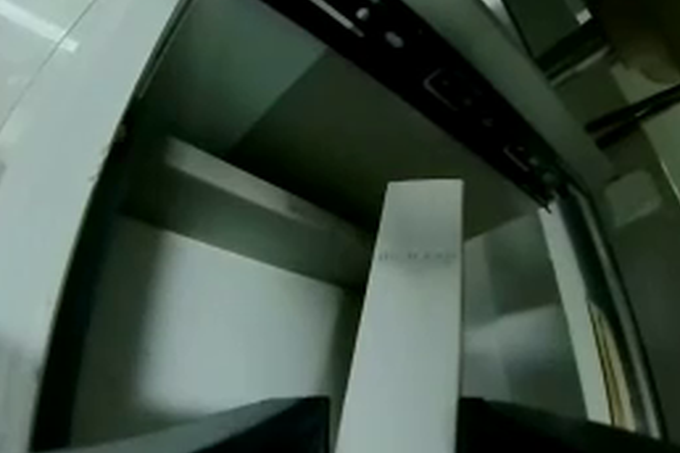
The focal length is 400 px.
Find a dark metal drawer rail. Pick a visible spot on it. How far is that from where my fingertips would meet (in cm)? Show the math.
Where the fingertips would meet: at (363, 394), depth ≈ 10.7 cm
Dark metal drawer rail: at (391, 32), depth ≈ 13.8 cm
Ahead = object depth - fingertip depth = 13.8 - 10.7 = 3.1 cm
Right of the fingertips ≈ 0.8 cm
Down from the fingertips ≈ -11.6 cm
Distance = sqrt(ahead^2 + right^2 + down^2) = sqrt(3.1^2 + 0.8^2 + (-11.6)^2) = 12.0 cm
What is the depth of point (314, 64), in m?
0.15
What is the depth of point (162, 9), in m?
0.10
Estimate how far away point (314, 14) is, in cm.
12.7
